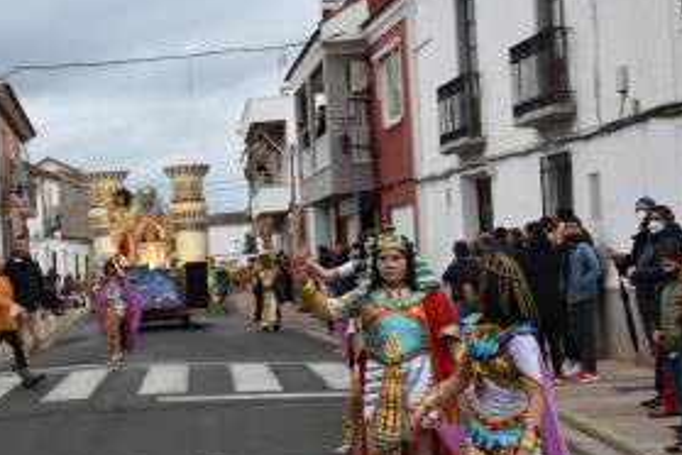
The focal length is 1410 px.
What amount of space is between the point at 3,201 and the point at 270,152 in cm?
1643

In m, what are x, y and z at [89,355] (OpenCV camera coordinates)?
(-4.24, 2.16, 23.77)

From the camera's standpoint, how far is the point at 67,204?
245ft

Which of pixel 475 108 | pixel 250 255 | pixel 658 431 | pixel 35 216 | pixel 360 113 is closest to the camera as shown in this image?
pixel 658 431

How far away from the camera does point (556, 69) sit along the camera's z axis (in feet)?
64.2

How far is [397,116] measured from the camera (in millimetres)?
31008

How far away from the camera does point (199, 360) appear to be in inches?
833

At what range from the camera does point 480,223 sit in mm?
25470

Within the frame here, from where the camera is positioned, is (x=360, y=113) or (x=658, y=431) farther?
(x=360, y=113)

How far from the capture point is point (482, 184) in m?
25.2

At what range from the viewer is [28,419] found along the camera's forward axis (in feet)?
45.9

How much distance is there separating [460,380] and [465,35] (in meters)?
19.6

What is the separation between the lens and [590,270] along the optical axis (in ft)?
50.9

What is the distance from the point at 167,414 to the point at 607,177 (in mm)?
7197

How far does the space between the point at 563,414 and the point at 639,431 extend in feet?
4.78

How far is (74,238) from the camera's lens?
74.4 m

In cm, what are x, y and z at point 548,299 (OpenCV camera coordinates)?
(219, 76, 1488)

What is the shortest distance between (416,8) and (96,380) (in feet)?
42.6

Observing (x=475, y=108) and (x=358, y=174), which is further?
(x=358, y=174)

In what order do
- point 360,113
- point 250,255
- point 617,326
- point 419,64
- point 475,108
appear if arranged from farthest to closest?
point 250,255 → point 360,113 → point 419,64 → point 475,108 → point 617,326

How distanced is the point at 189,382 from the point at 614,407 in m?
6.13

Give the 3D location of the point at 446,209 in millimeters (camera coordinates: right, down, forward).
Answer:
(2015, -351, 27109)

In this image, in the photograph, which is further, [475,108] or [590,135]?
[475,108]
